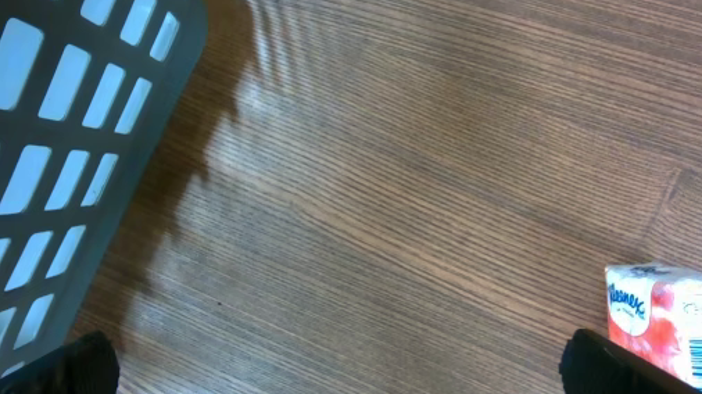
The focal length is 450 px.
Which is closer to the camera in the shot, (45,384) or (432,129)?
(45,384)

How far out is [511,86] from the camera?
8.94 inches

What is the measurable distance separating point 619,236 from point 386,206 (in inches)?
4.46

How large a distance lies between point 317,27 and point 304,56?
1.7cm

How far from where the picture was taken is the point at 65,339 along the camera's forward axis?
254 millimetres

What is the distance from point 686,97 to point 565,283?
10.5 cm

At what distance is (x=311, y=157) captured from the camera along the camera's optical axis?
0.789ft

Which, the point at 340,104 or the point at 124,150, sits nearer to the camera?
the point at 124,150

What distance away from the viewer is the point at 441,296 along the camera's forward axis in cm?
22.9

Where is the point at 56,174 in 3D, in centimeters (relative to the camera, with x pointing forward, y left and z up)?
(16.8, 11.2, 0.9)

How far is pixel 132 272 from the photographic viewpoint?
0.831ft

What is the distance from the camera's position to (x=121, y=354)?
25.3 cm

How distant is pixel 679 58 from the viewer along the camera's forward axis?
0.22 metres

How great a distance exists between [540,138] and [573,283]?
7.3 centimetres

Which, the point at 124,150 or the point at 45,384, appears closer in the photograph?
the point at 45,384

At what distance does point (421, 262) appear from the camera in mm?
231

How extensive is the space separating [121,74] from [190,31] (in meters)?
0.06

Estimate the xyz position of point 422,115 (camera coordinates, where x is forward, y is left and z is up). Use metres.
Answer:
(0.233, -0.037, 0.042)

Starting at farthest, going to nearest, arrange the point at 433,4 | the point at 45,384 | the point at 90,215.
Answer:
1. the point at 433,4
2. the point at 90,215
3. the point at 45,384

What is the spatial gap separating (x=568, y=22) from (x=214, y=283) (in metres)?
0.23

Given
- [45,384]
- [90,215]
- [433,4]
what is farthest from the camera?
[433,4]

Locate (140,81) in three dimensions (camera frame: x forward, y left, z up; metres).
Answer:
(0.194, 0.092, 0.051)

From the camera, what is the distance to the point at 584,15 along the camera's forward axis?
223mm
